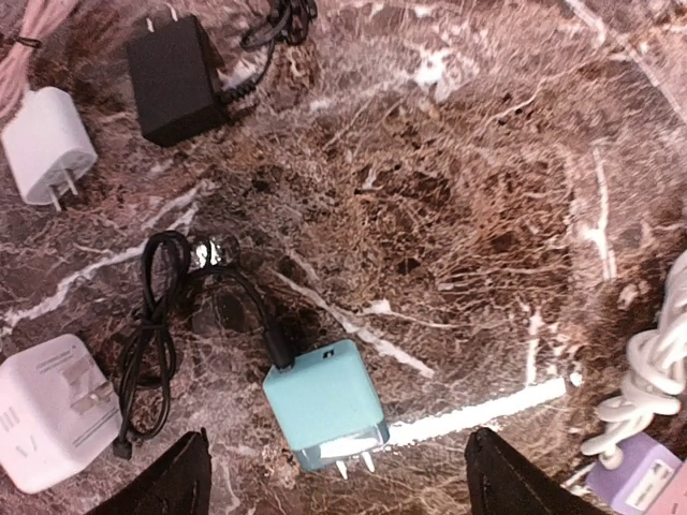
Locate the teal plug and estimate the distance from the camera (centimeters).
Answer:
(323, 406), 13.5 centimeters

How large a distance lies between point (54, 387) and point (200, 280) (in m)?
0.085

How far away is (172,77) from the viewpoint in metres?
0.127

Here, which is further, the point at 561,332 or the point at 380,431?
the point at 561,332

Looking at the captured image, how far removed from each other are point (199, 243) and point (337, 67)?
0.101 meters

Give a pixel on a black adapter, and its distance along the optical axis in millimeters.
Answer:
[172, 79], 127 millimeters

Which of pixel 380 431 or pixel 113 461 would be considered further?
pixel 113 461

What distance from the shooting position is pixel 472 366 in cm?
16.1

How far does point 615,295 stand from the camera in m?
0.160

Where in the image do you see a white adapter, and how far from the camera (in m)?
(48, 144), 0.127 m

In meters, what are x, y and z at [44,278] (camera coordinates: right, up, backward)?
(-0.158, -0.011, -0.157)

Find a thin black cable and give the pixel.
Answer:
(150, 333)

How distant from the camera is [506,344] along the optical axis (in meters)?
0.161

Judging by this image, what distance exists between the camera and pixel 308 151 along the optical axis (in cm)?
15.4

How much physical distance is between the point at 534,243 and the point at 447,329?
0.059 metres

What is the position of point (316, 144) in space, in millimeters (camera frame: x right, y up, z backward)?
(-8, 50, -154)

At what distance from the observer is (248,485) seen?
6.51 inches

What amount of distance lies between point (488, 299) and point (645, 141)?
0.465ft

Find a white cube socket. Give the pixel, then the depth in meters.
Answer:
[48, 414], 0.110 meters

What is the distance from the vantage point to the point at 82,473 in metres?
0.166

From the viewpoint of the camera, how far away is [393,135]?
154 mm
